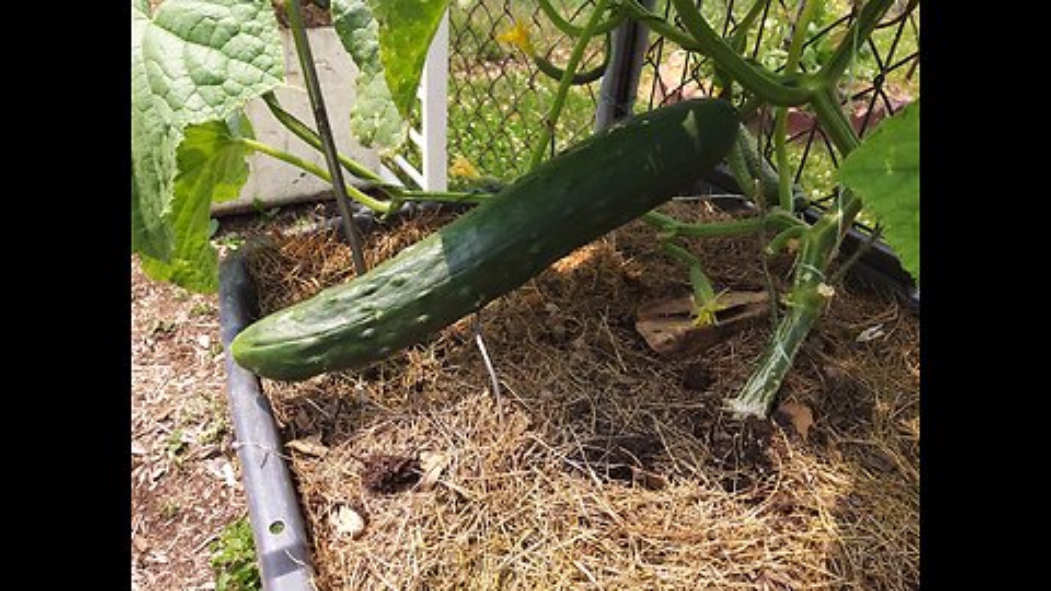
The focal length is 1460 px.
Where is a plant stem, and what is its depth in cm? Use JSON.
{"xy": [791, 320], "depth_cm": 81.5}
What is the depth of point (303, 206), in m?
1.32
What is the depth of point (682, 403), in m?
0.84
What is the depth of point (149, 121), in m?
0.71
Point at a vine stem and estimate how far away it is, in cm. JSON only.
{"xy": [314, 171], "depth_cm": 90.5}
